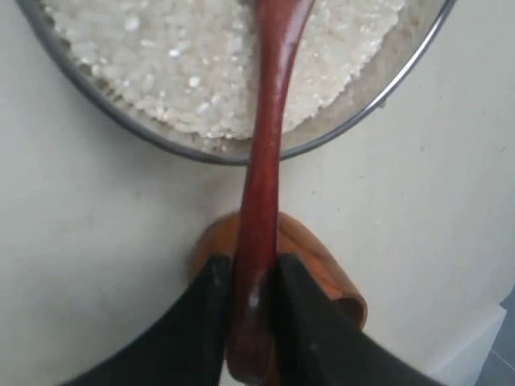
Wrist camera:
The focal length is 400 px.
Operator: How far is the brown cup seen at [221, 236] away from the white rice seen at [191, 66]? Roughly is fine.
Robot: 11 centimeters.
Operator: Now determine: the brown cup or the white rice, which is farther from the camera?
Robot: The brown cup.
